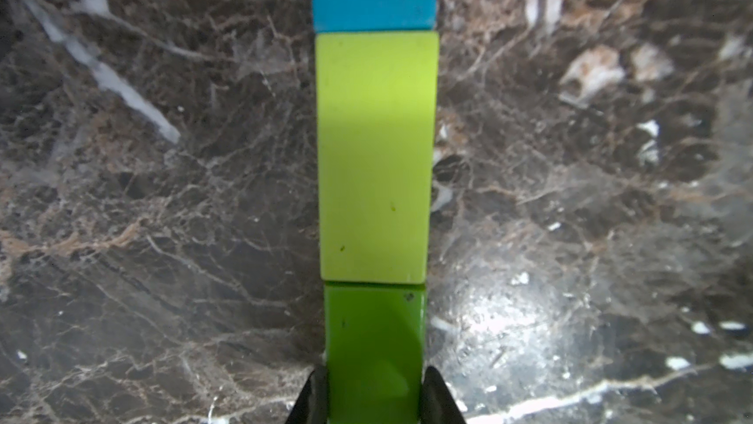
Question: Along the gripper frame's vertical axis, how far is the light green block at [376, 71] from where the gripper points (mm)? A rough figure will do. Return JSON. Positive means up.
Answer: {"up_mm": 85}

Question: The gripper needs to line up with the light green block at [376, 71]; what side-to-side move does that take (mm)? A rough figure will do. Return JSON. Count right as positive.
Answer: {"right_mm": 2}

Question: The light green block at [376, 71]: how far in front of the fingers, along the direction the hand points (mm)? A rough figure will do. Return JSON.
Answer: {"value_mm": 16}

